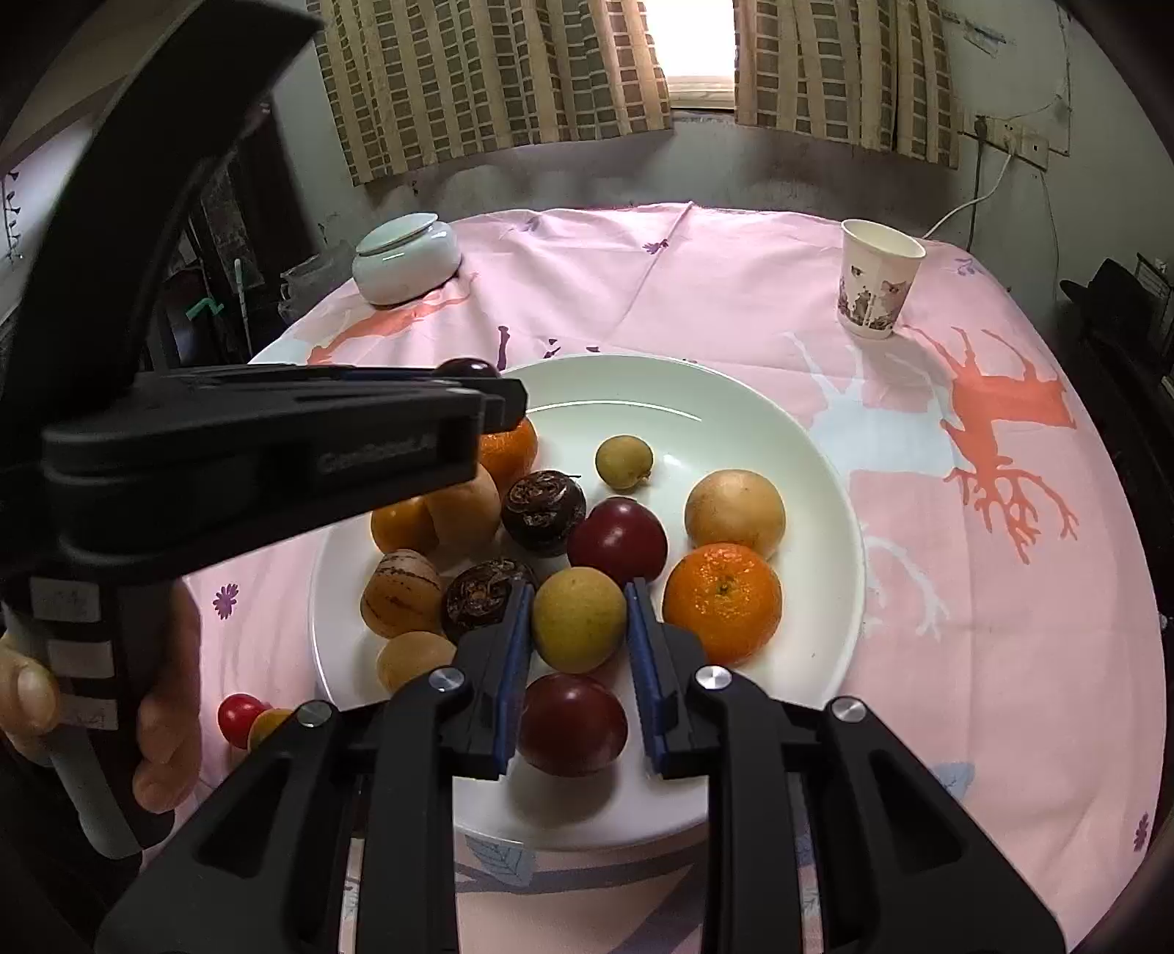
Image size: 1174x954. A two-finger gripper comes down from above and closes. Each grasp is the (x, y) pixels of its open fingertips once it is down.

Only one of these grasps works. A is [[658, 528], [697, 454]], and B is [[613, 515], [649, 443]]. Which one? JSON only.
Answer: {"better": "B", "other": "misses"}

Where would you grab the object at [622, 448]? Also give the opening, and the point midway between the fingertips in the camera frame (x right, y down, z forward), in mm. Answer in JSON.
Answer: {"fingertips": [[611, 432], [654, 518]], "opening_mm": 64, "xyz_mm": [26, -4, 235]}

